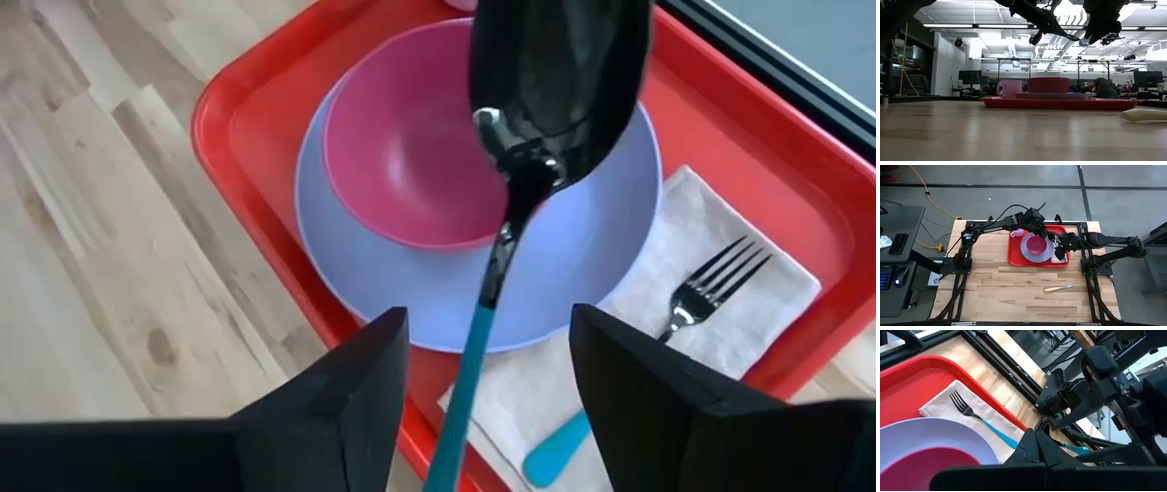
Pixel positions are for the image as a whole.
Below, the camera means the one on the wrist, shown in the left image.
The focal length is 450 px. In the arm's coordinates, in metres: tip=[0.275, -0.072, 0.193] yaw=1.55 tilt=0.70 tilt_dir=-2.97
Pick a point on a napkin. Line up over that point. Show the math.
Napkin: at (624, 303)
Where the gripper would land: (510, 369)
Offset right in the picture ≈ 0.079 m
Offset up in the picture ≈ 0.044 m
Picture right, in the arm's axes = (cos(yaw), sin(yaw)) = (cos(1.55), sin(1.55)) = (0.021, 1.000)
Picture up, in the arm's axes = (-sin(yaw), cos(yaw)) = (-1.000, 0.021)
Move = offset right × picture right + offset up × picture up = 0.079 × (0.021, 1.000) + 0.044 × (-1.000, 0.021) = (-0.042, 0.080) m
New position = tip + move = (0.275, -0.072) + (-0.042, 0.080) = (0.233, 0.008) m
Length of the move = √((-0.042)² + 0.080²) = 0.090 m
Lined up to begin with (within 0.02 m)? 0.090 ≥ 0.02, so no
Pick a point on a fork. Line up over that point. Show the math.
Fork: at (705, 284)
Where the gripper would land: (510, 369)
Offset right in the picture ≈ 0.132 m
Offset up in the picture ≈ 0.054 m
Picture right, in the arm's axes = (cos(yaw), sin(yaw)) = (cos(1.55), sin(1.55)) = (0.021, 1.000)
Picture up, in the arm's axes = (-sin(yaw), cos(yaw)) = (-1.000, 0.021)
Move = offset right × picture right + offset up × picture up = 0.132 × (0.021, 1.000) + 0.054 × (-1.000, 0.021) = (-0.051, 0.133) m
New position = tip + move = (0.275, -0.072) + (-0.051, 0.133) = (0.224, 0.061) m
Length of the move = √((-0.051)² + 0.133²) = 0.142 m
Lined up to begin with (within 0.02 m)? 0.142 ≥ 0.02, so no
